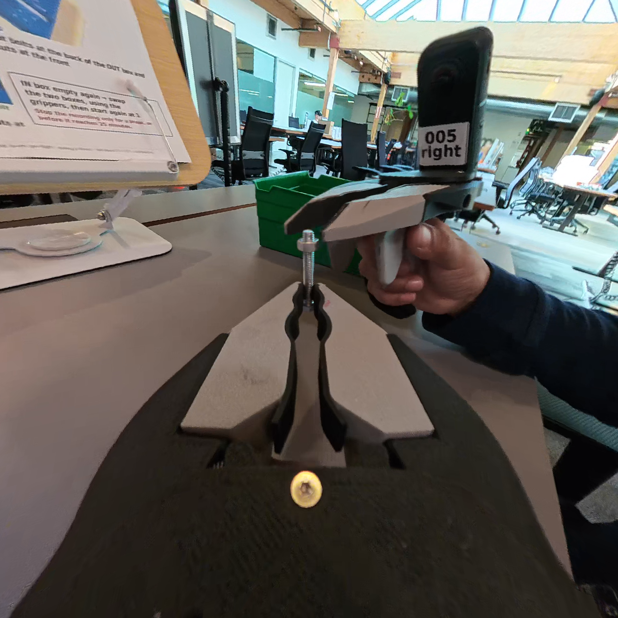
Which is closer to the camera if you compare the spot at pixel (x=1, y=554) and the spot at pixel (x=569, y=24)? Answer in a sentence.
It looks like the spot at pixel (x=1, y=554) is nearer.
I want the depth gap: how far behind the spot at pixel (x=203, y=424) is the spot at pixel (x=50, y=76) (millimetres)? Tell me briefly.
Estimated 170mm.
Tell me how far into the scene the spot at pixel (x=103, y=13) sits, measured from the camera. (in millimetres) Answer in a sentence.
That's 268mm.
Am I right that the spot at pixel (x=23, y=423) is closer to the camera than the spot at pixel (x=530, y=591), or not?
No.
